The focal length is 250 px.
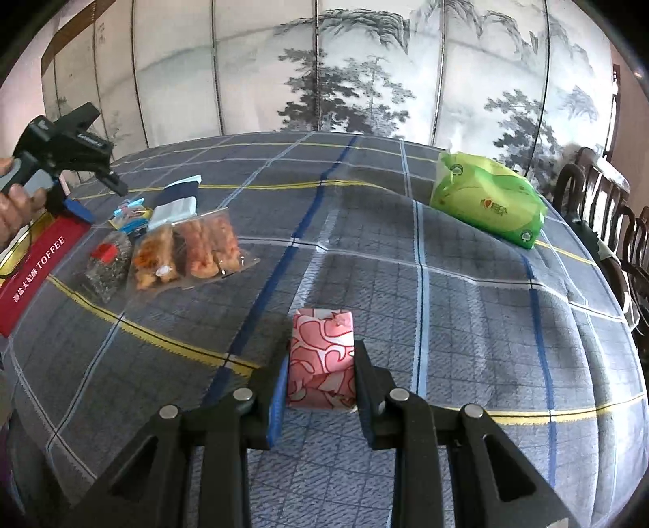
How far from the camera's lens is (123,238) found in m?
0.168

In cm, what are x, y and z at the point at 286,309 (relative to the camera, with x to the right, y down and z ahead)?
(-2.0, 1.7, 15.2)

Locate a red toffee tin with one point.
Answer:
(35, 270)

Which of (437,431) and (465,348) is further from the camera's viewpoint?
(465,348)

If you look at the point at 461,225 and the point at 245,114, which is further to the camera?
the point at 245,114

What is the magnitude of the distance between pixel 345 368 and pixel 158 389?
107 mm

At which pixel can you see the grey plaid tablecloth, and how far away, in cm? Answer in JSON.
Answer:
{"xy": [467, 309], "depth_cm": 15.2}

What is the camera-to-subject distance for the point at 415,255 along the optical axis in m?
0.190

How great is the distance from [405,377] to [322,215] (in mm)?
164

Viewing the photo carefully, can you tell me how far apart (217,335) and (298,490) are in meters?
0.097

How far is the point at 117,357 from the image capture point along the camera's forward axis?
0.122 metres

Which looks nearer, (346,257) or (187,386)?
(187,386)

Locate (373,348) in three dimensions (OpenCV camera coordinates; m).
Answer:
(0.030, 0.038, 0.134)

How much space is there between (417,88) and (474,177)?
864mm

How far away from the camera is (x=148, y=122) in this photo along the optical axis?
91.4cm

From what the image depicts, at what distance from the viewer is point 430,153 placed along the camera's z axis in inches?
17.12

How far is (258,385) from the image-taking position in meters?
0.080

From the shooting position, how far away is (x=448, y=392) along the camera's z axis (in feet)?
0.371

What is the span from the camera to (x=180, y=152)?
48.4 cm
